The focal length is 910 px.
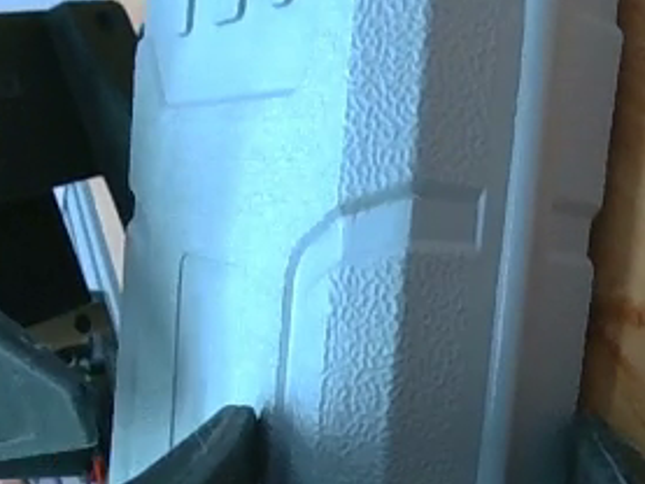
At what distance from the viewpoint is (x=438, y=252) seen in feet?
0.402

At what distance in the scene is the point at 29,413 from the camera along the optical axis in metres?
0.181

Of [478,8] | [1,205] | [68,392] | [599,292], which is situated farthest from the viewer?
[1,205]

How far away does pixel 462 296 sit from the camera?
4.88 inches

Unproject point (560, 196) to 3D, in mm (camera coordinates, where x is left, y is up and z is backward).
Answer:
(-34, 7, -127)

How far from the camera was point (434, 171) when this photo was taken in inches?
4.77

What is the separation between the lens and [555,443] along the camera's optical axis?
0.132 metres

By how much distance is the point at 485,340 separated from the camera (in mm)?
125

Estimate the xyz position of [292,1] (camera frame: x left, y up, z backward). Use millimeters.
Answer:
(4, 37, -145)

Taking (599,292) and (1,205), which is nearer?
(599,292)

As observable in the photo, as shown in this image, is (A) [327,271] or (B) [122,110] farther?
(B) [122,110]

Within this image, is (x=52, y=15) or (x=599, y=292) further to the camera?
(x=52, y=15)

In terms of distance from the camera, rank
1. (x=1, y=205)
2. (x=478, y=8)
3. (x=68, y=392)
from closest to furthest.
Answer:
(x=478, y=8) → (x=68, y=392) → (x=1, y=205)

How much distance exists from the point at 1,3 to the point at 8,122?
0.489 meters

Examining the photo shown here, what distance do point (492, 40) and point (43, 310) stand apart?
7.25 inches

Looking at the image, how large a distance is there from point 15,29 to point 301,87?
0.509 feet

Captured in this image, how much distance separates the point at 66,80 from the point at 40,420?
12.7 cm

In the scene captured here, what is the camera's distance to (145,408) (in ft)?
0.659

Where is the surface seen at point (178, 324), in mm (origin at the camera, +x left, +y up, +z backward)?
(28, -17, -185)

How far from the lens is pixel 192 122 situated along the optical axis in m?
0.182

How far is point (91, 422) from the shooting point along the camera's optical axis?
177 millimetres

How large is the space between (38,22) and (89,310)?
8.3 cm
